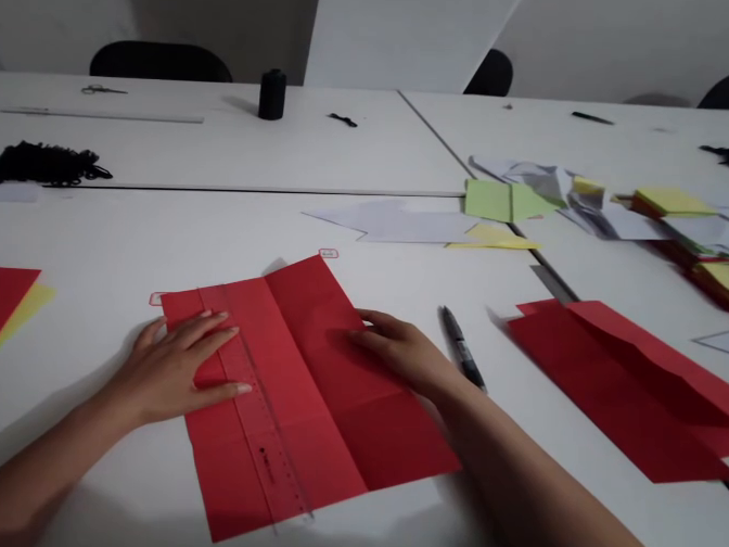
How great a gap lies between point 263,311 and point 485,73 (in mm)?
1433

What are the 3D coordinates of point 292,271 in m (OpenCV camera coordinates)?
(-0.089, -0.003, 0.412)

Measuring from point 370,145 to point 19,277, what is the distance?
0.690m

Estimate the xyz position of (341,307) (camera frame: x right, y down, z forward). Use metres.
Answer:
(-0.028, 0.051, 0.389)

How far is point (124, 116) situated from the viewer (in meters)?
0.608

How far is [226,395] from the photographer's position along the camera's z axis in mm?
295

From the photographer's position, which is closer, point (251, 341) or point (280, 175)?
point (251, 341)

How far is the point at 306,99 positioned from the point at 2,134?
0.666m

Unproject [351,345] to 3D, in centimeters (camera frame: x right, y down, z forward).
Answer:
(-1.5, 10.0, 36.5)

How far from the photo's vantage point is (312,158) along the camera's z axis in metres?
0.654

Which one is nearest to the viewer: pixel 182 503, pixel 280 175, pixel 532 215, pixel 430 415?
pixel 182 503

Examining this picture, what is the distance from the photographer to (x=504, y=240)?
2.022ft

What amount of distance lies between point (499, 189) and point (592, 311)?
32.2cm

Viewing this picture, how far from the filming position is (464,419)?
312 millimetres

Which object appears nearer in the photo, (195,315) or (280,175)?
(195,315)

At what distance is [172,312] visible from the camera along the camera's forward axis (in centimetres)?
35.0

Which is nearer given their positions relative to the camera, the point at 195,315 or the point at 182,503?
the point at 182,503

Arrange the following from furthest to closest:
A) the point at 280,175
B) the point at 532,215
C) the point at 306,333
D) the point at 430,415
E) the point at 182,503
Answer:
the point at 532,215 > the point at 280,175 > the point at 306,333 > the point at 430,415 > the point at 182,503

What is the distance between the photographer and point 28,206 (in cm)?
38.5

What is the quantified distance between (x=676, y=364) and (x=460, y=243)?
0.941 feet

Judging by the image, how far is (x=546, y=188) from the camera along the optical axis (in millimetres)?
720

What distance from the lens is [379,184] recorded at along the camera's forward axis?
2.097ft

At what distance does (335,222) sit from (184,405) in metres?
0.392
